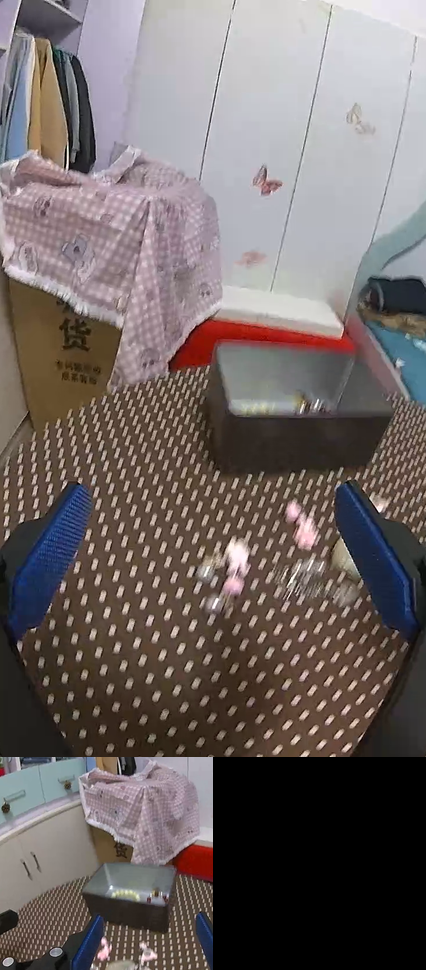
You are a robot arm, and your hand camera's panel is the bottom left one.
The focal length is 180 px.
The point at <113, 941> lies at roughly two hundred sixty-six millimetres from the camera.
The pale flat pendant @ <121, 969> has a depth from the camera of two hundred eleven millimetres.
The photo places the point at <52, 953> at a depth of seventy-six millimetres.
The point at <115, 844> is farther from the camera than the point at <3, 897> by three hundred forty-five millimetres.
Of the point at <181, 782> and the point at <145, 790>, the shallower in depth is the point at <145, 790>.
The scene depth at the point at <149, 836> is eight hundred fifty-five millimetres.
